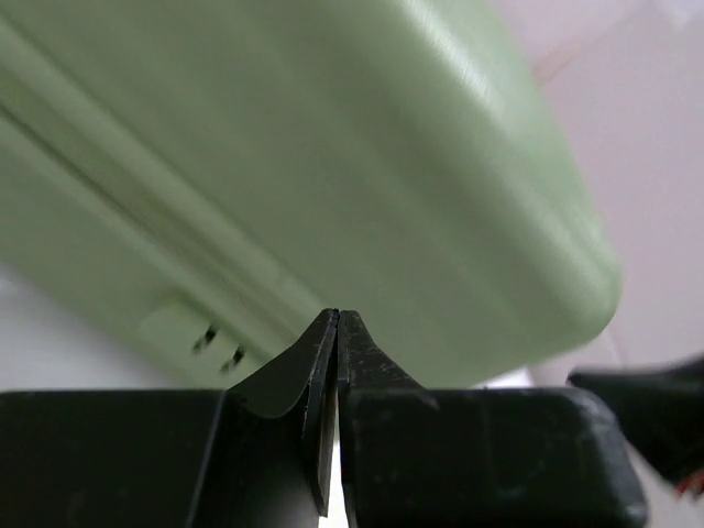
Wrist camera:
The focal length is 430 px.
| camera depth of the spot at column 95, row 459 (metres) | 0.030 |
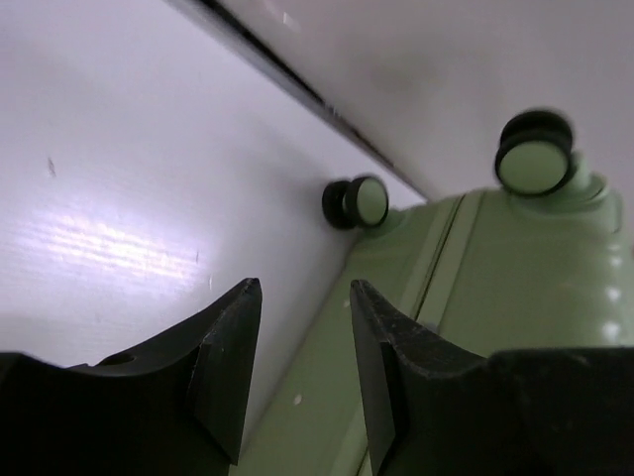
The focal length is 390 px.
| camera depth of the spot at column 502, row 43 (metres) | 0.338 |
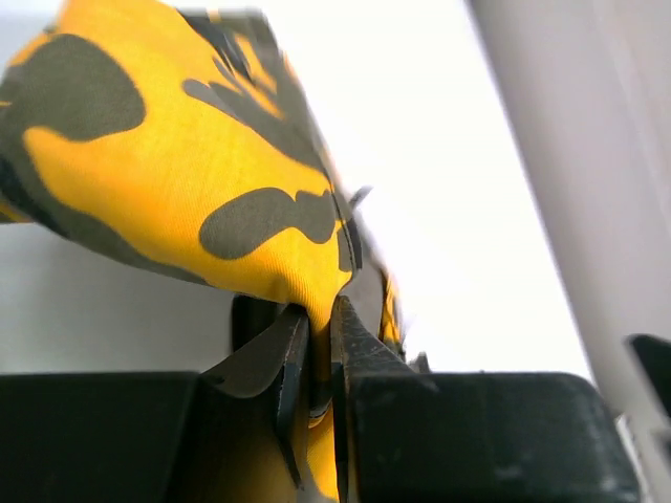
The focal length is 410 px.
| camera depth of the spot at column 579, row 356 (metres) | 0.598 |
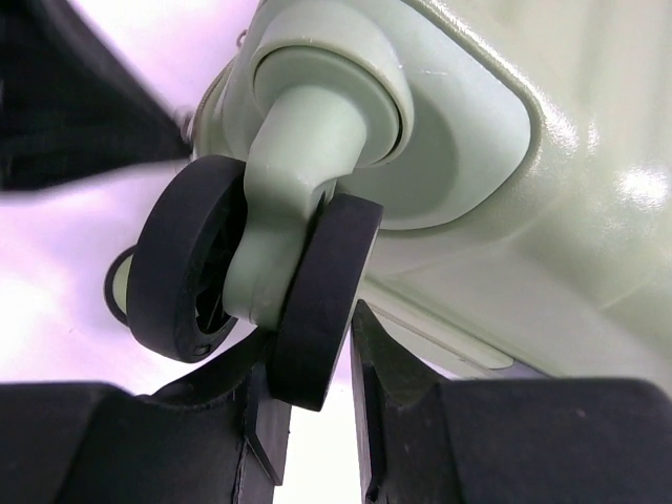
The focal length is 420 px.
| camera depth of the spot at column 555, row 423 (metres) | 0.032 |
